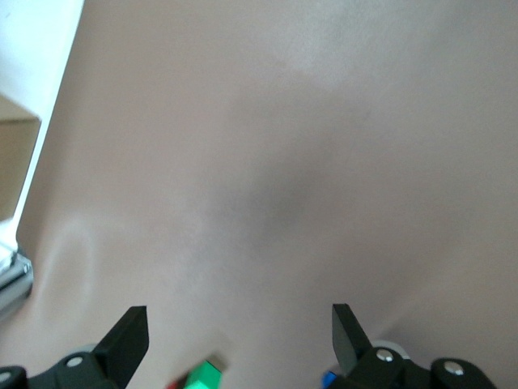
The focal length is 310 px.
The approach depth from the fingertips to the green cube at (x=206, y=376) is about 27.1 cm.
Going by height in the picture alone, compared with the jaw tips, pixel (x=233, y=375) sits lower.
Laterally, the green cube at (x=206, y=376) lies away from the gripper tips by 6.7 cm left.
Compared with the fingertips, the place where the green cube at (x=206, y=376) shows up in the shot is lower.
